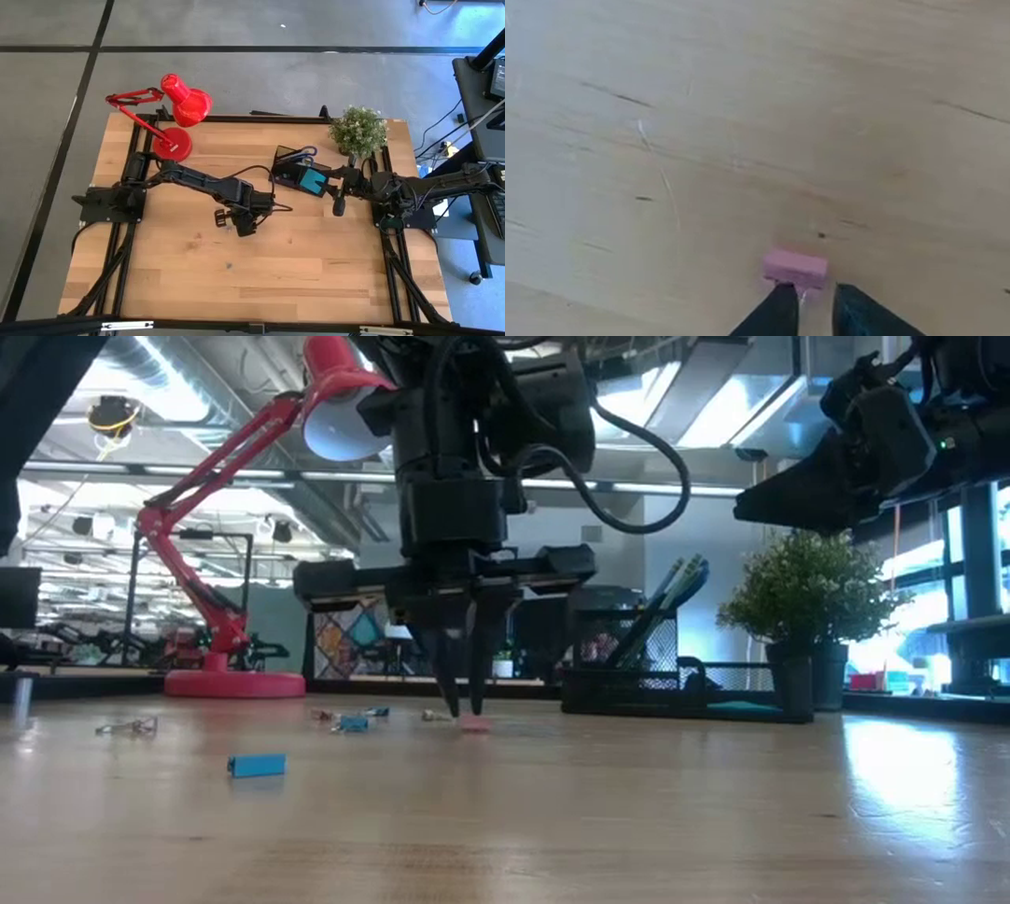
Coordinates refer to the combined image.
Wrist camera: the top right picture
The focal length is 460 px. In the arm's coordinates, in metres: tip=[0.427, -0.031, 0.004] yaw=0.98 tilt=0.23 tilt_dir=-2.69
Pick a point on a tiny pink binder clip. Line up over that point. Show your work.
Tiny pink binder clip: at (796, 265)
Where the gripper would land: (820, 290)
Error right in the picture ≈ -0.006 m
Error up in the picture ≈ 0.007 m
Picture right, in the arm's axes = (cos(yaw), sin(yaw)) = (cos(0.98), sin(0.98)) = (0.557, 0.830)
Picture up, in the arm's axes = (-sin(yaw), cos(yaw)) = (-0.830, 0.557)
Move = error right × picture right + error up × picture up = -0.006 × (0.557, 0.830) + 0.007 × (-0.830, 0.557) = (-0.009, -0.001) m
Goal = tip + move = (0.427, -0.031) + (-0.009, -0.001) = (0.418, -0.032) m
Distance to move = √((-0.009)² + (-0.001)²) = 0.009 m
Lined up already (within 0.02 m)? 0.009 < 0.02, so yes
